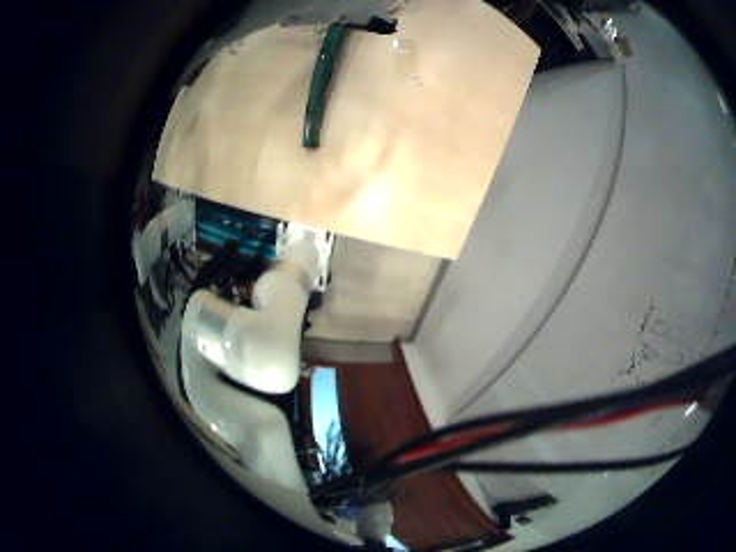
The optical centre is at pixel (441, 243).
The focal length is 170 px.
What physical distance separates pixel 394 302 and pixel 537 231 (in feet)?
3.82

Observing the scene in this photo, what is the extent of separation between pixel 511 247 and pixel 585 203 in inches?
16.53

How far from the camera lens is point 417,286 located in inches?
54.04

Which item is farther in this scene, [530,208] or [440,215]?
[530,208]

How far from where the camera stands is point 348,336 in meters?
1.30

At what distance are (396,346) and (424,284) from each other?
692 millimetres

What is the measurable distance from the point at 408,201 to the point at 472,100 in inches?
11.24

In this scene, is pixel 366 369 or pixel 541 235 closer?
pixel 541 235

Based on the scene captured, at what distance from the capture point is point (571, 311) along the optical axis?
54.6 centimetres

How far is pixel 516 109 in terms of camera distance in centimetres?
37.4

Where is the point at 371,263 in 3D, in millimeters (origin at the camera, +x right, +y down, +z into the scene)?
(-492, 141, 1146)

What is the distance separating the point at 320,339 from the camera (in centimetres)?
118.3

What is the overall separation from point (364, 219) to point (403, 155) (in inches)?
6.16

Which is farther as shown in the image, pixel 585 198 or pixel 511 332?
pixel 511 332

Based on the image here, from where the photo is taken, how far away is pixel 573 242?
23.78 inches

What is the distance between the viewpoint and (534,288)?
0.71 meters

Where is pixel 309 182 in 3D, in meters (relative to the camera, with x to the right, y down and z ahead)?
(-0.254, -0.116, 0.268)

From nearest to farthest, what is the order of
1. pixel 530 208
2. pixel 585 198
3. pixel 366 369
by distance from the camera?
1. pixel 585 198
2. pixel 530 208
3. pixel 366 369

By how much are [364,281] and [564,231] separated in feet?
4.12

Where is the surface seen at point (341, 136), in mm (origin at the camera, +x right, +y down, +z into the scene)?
(-188, -199, 261)

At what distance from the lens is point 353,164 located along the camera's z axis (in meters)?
0.29

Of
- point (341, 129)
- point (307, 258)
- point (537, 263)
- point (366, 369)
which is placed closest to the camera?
point (341, 129)

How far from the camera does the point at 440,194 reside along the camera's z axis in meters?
0.39
